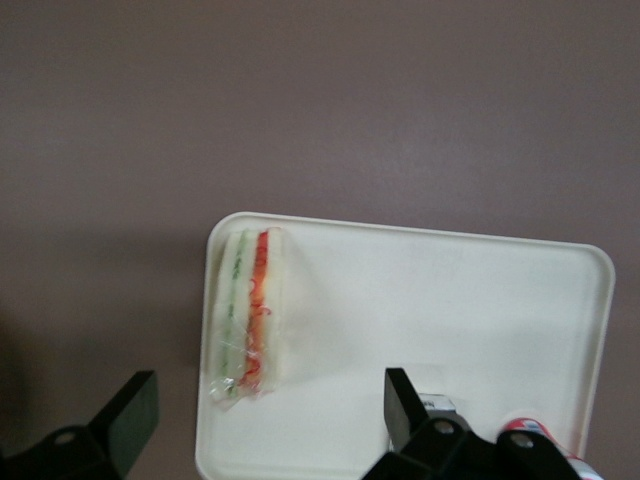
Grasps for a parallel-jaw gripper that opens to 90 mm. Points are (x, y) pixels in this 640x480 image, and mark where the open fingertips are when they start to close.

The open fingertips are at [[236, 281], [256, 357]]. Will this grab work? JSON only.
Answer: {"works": false, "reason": "too_narrow"}

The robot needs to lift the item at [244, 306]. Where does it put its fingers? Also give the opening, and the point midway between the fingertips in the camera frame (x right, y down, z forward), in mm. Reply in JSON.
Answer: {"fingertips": [[202, 318], [291, 323]], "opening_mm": 81, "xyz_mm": [-69, 68, 351]}

